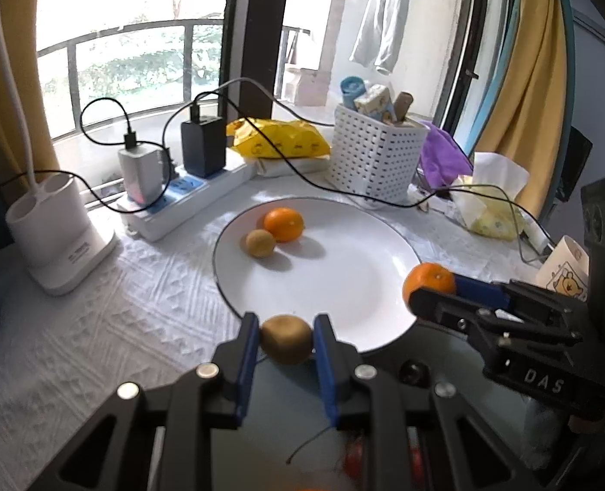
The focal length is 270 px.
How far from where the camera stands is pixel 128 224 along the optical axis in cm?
24.0

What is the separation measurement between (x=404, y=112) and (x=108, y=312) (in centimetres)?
39.0

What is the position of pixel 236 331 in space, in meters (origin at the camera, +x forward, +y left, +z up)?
(0.184, 0.048, -0.063)

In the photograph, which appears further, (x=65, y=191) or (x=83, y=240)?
(x=83, y=240)

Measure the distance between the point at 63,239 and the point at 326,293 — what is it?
259 mm

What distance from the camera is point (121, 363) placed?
14.1cm

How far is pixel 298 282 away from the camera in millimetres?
220

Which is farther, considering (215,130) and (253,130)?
(253,130)

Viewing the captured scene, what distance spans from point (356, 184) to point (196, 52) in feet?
1.336

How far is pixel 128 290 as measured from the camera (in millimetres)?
188

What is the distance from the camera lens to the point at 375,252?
0.256 m

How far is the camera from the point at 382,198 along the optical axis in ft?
1.091

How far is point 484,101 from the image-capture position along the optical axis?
2.821ft

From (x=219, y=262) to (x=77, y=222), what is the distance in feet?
0.559

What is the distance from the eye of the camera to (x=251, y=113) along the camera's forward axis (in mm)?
373

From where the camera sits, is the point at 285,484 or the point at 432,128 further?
the point at 432,128

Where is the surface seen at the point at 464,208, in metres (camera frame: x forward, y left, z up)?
(0.341, -0.243, 0.056)

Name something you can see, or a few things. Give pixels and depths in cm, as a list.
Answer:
- power strip [182, 202]: 25.2 cm
- white basket [377, 154]: 28.5 cm
- white plate [329, 288]: 21.9 cm
- brown kiwi [286, 339]: 11.5 cm
